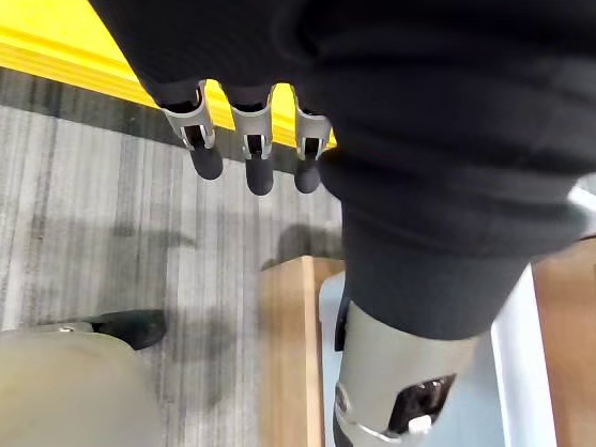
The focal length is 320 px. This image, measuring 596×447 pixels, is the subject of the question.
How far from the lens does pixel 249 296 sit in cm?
67.7

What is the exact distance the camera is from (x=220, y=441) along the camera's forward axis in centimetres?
61.1

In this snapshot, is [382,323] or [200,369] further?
[200,369]

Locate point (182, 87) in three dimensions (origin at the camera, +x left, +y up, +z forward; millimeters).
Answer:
(38, 46, 113)

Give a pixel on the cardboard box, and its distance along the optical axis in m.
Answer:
(576, 317), 0.229 m

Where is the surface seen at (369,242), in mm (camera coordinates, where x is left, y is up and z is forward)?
(-16, -4, 71)

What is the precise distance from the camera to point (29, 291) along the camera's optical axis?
552mm

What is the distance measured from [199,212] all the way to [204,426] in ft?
1.318

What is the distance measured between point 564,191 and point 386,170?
0.033 m

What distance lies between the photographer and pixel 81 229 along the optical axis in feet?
1.943

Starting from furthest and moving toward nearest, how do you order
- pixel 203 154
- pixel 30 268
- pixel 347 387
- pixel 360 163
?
pixel 30 268, pixel 203 154, pixel 347 387, pixel 360 163

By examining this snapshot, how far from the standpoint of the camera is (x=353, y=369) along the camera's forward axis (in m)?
0.087

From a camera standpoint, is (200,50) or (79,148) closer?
(200,50)

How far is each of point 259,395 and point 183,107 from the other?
25.77 inches

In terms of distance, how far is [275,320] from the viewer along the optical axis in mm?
652

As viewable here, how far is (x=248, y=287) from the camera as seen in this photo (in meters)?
0.680

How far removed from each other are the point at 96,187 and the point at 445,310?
67.6 centimetres

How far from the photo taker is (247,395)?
0.643m
